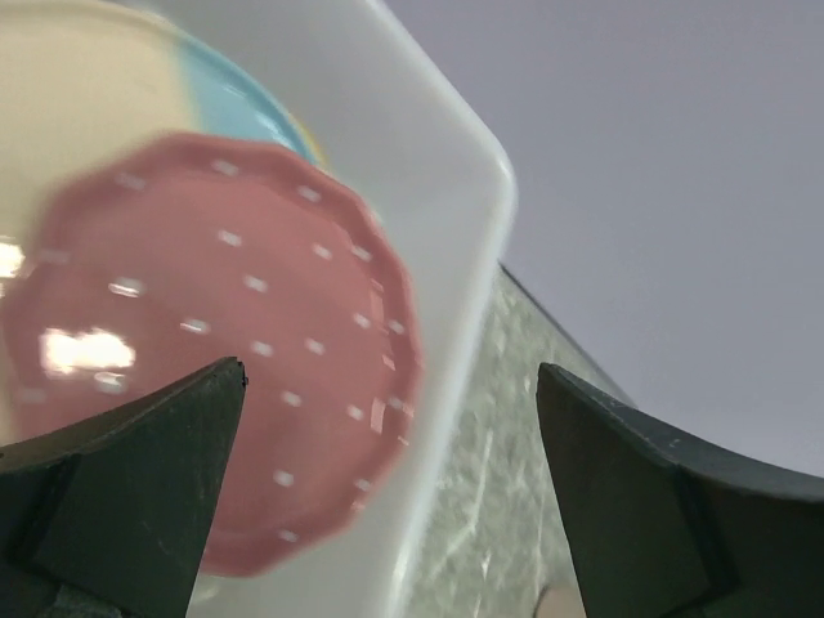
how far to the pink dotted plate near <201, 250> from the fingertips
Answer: 5.1 in
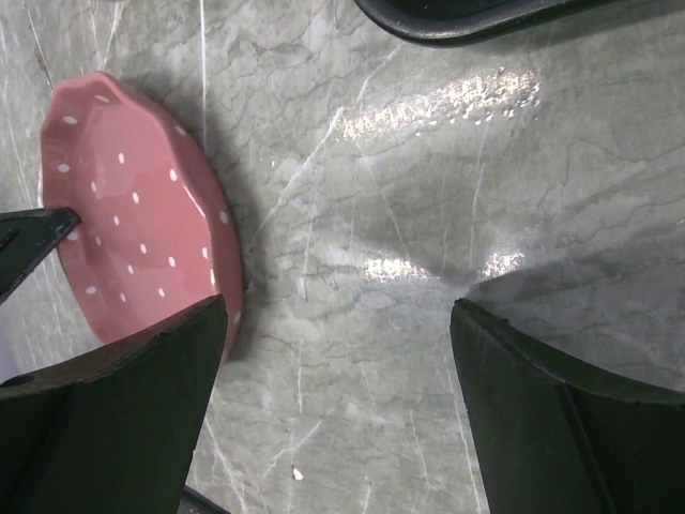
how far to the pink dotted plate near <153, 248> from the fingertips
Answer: 6.2 in
